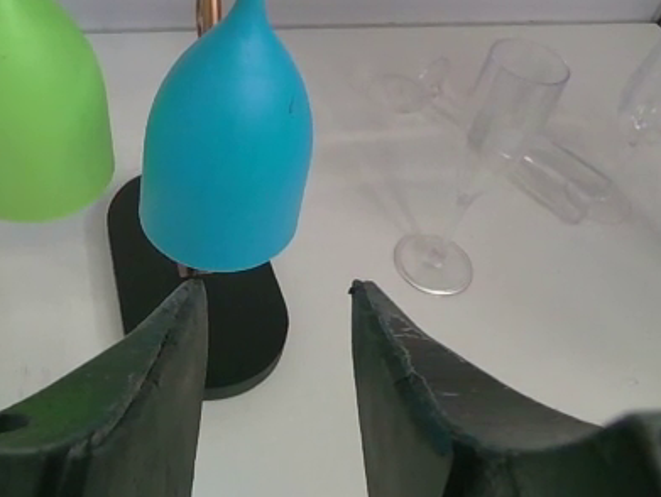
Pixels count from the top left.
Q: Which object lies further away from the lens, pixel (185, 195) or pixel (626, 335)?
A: pixel (626, 335)
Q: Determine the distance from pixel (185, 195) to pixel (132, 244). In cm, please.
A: 24.6
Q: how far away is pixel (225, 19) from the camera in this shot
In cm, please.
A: 25.7
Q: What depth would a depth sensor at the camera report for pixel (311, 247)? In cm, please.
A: 57.1
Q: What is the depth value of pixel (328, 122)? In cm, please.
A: 69.3
